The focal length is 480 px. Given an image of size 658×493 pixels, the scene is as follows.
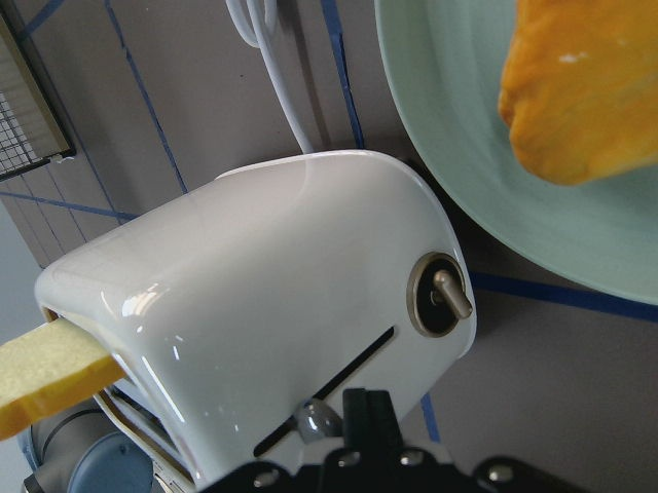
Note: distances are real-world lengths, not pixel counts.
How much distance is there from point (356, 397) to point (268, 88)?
0.21 m

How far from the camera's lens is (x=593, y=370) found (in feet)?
0.76

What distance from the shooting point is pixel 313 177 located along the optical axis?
0.750ft

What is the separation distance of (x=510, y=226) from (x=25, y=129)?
726 millimetres

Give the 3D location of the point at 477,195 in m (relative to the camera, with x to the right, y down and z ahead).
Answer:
(0.061, -0.021, 0.204)

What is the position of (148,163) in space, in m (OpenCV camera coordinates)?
(-0.193, -0.082, 0.491)

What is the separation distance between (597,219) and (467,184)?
0.171ft

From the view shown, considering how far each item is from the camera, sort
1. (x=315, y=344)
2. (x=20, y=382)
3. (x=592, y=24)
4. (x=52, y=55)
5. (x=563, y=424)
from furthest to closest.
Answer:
1. (x=52, y=55)
2. (x=563, y=424)
3. (x=20, y=382)
4. (x=315, y=344)
5. (x=592, y=24)

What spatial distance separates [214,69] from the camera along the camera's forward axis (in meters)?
0.33

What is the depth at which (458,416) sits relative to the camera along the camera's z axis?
32.7 cm

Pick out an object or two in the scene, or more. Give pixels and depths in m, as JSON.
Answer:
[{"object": "small lever", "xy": [309, 417], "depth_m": 0.162}, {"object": "toaster", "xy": [256, 297], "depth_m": 0.171}]

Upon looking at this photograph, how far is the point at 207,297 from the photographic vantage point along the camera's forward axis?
167 millimetres

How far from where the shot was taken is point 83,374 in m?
0.20

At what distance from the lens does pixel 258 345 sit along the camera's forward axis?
0.17 meters

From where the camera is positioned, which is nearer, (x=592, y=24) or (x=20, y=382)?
(x=592, y=24)

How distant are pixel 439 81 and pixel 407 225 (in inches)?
2.46

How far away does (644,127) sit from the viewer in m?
0.14

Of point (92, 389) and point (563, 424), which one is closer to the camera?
point (92, 389)
